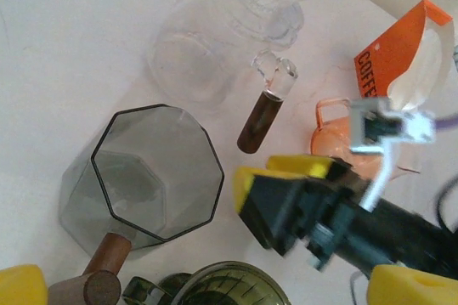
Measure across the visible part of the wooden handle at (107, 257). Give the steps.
Real size: about 1.6 cm
Edges: (96, 251), (122, 266)
Apparent size = sqrt((122 - 96)^2 + (266 - 251)^2) = 30 px
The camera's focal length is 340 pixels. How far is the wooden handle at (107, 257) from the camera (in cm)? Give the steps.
Depth = focal length * real size / apparent size = 340 * 1.6 / 30 = 18.1 cm
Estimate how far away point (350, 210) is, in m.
0.220
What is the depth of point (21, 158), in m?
0.245
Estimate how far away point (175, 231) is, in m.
0.190
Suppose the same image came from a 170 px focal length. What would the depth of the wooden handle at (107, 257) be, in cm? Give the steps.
Depth = focal length * real size / apparent size = 170 * 1.6 / 30 = 9.1 cm
